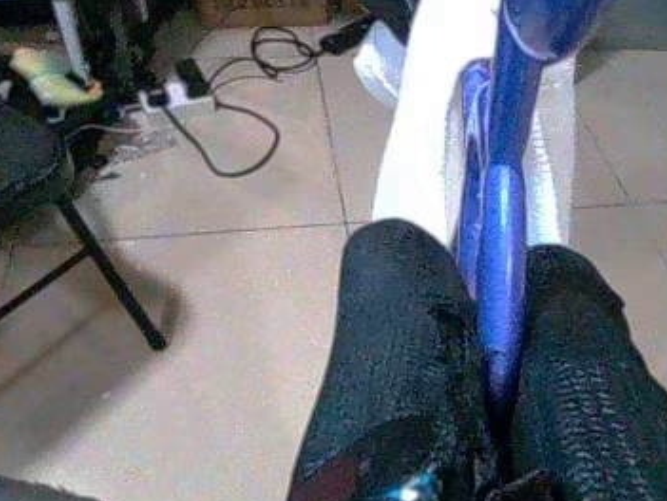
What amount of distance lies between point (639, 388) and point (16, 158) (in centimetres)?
95.0

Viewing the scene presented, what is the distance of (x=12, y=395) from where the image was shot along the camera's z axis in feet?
3.630

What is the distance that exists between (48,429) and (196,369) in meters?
0.201

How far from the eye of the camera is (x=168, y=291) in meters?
1.226

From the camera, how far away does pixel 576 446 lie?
6.1cm

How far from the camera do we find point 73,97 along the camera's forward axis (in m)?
1.384

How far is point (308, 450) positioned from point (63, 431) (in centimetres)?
108.8

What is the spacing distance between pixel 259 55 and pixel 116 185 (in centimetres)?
49.2

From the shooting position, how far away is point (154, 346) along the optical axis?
3.745 feet

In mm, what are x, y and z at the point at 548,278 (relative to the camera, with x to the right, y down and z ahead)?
(23, 3, 81)

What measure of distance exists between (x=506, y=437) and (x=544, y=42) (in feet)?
0.116

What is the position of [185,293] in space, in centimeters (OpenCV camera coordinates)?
(-22.7, 6.3, 122.2)

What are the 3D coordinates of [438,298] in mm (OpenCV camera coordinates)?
(10, 5, 76)

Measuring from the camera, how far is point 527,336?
74mm

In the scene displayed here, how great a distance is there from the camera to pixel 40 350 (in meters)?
1.153

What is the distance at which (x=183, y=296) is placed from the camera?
1.219 meters

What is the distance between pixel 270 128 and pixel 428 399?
148.7 cm

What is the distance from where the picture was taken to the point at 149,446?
1.053 meters
